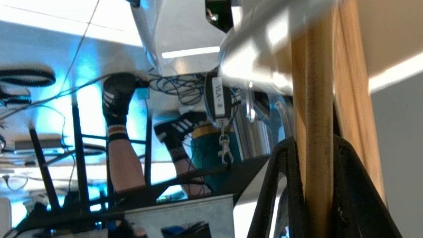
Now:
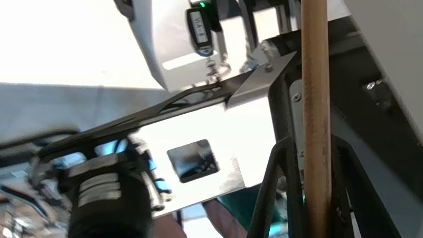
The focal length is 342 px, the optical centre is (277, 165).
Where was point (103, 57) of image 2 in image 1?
[92, 7]
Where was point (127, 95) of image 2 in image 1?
[112, 48]
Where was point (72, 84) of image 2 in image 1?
[50, 27]
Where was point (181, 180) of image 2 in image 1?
out of view
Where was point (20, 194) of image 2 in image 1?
out of view
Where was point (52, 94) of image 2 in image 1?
[26, 33]
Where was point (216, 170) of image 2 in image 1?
out of view
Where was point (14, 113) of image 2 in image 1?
out of view
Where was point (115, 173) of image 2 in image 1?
out of view
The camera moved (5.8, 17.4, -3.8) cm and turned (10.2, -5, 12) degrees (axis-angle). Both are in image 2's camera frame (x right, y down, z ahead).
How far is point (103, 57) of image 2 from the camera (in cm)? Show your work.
In image 1: (92, 7)
Lens distortion: small
Without the rotation = (92, 7) rotated by (-10.2, 5, -12) degrees = (117, 115)
Disparity in y = 115 - 57 = 58 px
Pixels from centre = 115 - 165 = -50 px
Depth = (focal length * move down - pixels from centre * move ahead) / disparity = (342 * 17.4 - (-50) * (-3.8)) / 58 = (5950.8 - 190) / 58 = 5760.8 / 58 = 99.3 cm
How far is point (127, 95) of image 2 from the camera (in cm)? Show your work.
In image 1: (112, 48)
Lens distortion: small
Without the rotation = (112, 48) rotated by (-10.2, 5, -12) degrees = (139, 146)
Disparity in y = 146 - 95 = 51 px
Pixels from centre = 146 - 165 = -19 px
Depth = (focal length * move down - pixels from centre * move ahead) / disparity = (342 * 17.4 - (-19) * (-3.8)) / 51 = (5950.8 - 72.2) / 51 = 5878.6 / 51 = 115.3 cm
